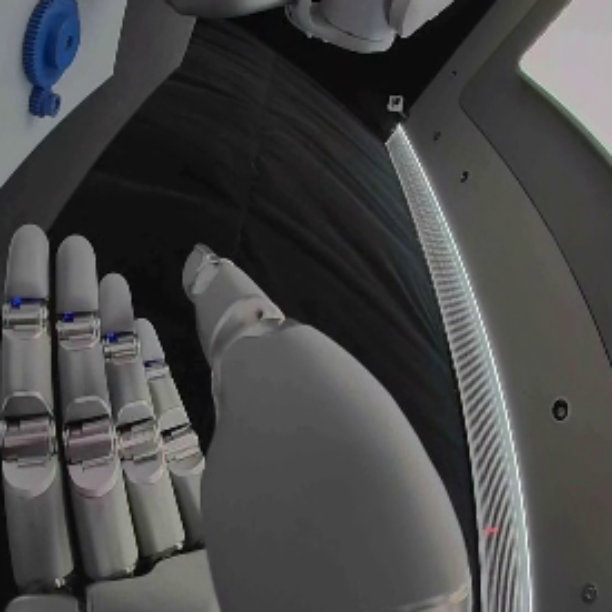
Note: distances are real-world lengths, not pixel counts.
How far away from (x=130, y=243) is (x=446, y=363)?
1.461 m

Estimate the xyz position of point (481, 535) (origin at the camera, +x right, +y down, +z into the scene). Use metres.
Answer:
(0.788, 0.716, 1.024)

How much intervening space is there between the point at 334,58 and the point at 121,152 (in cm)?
234.9

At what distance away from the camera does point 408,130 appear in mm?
2631

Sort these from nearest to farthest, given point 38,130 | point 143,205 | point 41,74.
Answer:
1. point 41,74
2. point 38,130
3. point 143,205

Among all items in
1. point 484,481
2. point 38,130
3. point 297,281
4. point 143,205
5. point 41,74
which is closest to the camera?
point 41,74

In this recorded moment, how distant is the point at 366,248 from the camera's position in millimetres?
1352

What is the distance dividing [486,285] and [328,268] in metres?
1.039

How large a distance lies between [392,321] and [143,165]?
0.995 metres

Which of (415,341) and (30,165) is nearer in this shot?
(30,165)

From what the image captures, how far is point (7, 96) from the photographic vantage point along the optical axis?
120mm

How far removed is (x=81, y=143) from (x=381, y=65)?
9.365ft

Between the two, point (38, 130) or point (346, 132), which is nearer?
point (38, 130)

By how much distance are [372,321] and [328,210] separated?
421 mm

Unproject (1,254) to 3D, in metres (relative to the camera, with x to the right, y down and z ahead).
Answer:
(-0.265, -0.052, 0.177)

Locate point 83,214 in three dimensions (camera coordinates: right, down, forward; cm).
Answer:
(-45.7, -17.7, 51.6)

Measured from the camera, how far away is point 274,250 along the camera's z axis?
886mm

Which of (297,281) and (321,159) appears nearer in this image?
(297,281)

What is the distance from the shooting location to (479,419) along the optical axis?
1.304 m

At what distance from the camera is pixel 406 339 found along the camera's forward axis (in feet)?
4.075

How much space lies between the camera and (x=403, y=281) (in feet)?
4.923

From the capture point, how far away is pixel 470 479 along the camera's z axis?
1193 millimetres

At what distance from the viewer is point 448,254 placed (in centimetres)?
182.2
